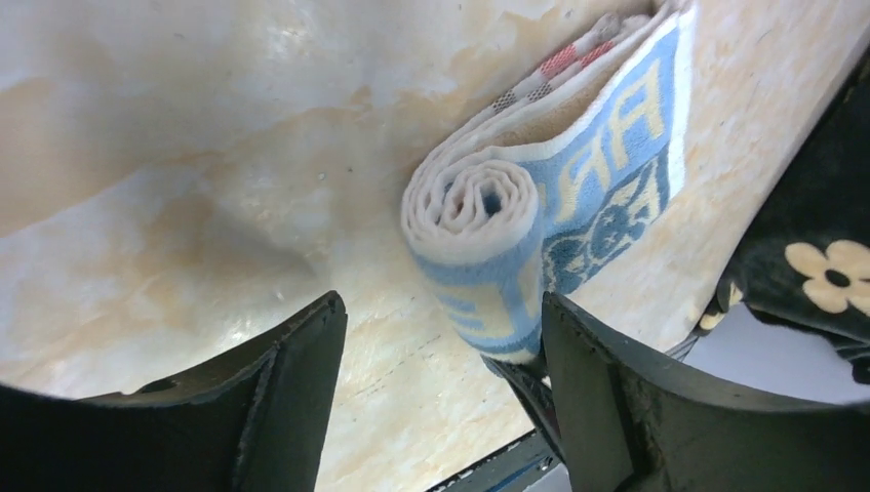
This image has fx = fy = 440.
Input: What's the lateral misalignment of the towel at (x=554, y=214) relative to the jaws, in centimetres? A rough figure will do. Digits only. Use signs: + is right.
Output: 5
Input: What's the range from the camera to the towel at (x=554, y=214), in centimetres? A rough figure will do. Digits only.
Output: 19
